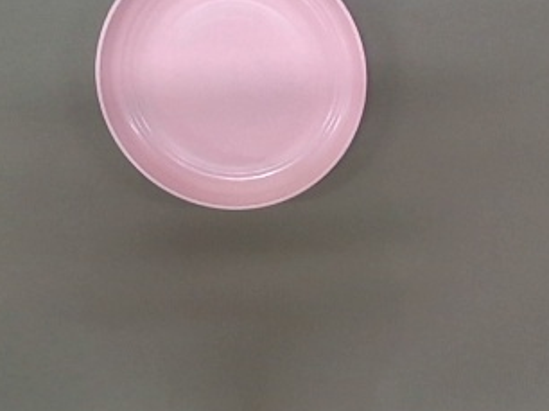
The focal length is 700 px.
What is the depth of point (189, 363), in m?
0.635
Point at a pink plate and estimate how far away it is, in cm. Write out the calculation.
Position in the image: (232, 74)
Endpoints: (95, 75), (366, 75)
Apparent span = 366 - 95 = 271 px
True span: about 19.9 cm
Distance = focal length * true span / apparent span = 700 * 19.9 / 271 = 51.4 cm
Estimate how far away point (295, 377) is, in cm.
64.7
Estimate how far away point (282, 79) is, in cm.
53.4
